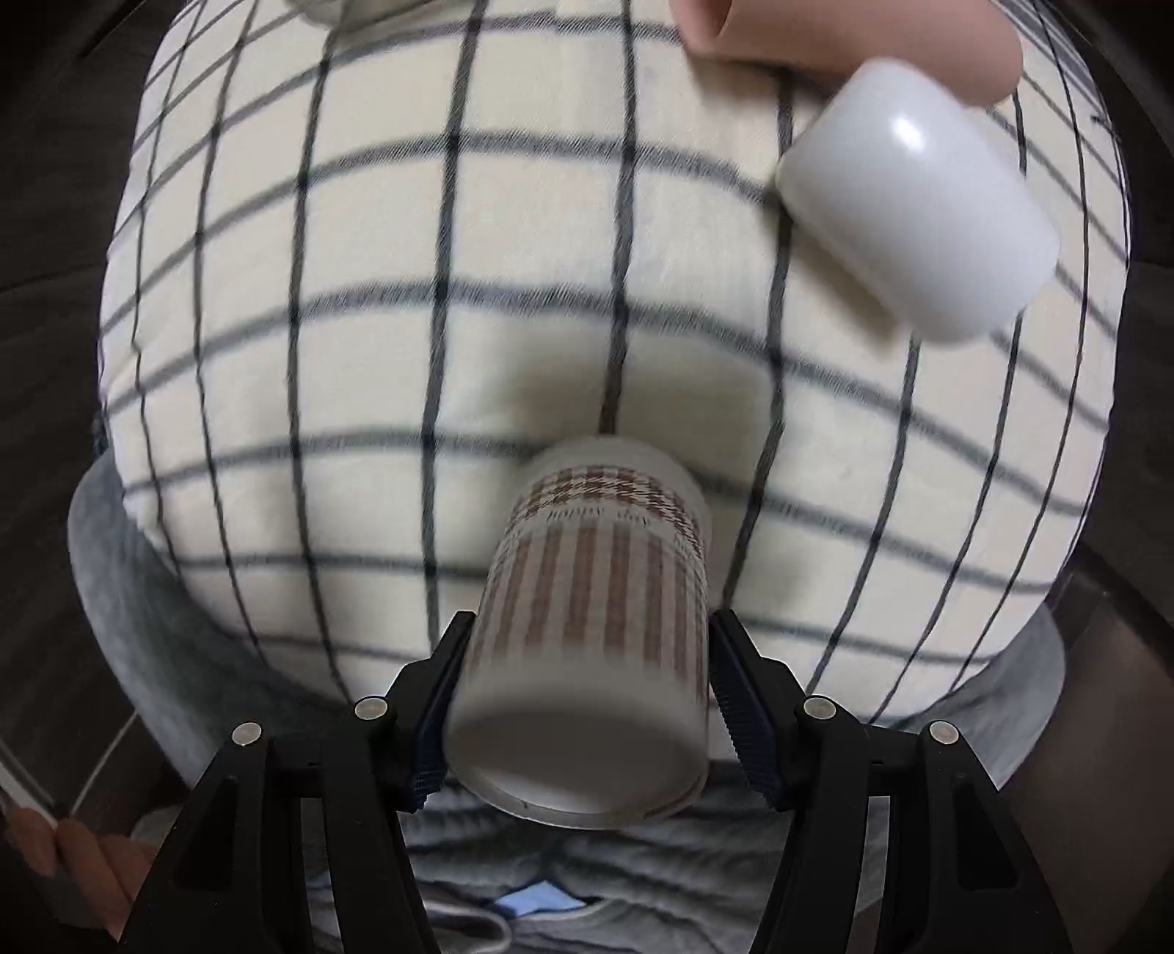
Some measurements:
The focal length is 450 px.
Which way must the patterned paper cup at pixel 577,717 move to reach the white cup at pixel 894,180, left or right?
Right

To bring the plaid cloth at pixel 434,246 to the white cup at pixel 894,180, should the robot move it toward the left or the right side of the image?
Right

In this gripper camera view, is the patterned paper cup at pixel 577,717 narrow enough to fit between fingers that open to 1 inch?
No

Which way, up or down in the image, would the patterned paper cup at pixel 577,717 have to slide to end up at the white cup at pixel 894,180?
Up

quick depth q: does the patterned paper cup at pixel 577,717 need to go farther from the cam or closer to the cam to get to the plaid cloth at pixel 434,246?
Farther

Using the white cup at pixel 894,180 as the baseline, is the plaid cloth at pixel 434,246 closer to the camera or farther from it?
Farther

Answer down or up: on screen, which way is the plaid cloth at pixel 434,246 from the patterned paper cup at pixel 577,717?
Up

